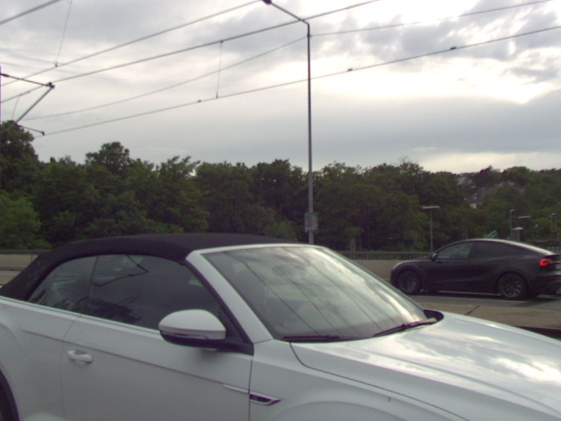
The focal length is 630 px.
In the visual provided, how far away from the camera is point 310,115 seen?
89.4 ft

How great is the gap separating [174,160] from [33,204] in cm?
1513

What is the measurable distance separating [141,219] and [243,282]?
55654mm

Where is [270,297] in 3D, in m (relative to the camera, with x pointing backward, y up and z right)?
(-4.45, -0.59, -0.07)

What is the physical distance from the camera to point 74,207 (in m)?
57.6

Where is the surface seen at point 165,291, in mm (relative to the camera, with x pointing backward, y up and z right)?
(-4285, -546, -789)

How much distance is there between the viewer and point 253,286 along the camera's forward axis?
14.5 ft

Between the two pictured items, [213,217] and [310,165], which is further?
[213,217]

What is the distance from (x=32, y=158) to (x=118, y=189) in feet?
76.6

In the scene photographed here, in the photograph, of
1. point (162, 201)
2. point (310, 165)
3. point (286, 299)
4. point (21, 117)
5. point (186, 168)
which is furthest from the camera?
point (186, 168)

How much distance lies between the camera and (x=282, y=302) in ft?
13.6

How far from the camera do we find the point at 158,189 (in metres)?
64.7

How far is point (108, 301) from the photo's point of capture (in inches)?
188

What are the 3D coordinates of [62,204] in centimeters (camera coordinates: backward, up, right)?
(-5810, 52, -2050)

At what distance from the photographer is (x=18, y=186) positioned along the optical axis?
233ft

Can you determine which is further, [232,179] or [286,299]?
[232,179]

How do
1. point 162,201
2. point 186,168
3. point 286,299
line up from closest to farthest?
point 286,299 → point 162,201 → point 186,168

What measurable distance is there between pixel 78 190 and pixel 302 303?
2300 inches

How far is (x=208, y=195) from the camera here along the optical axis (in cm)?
6745

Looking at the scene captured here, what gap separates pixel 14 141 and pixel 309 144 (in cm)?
5969

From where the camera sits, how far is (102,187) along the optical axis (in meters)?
60.4

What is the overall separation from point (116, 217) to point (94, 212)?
6686 mm

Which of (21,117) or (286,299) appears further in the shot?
(21,117)
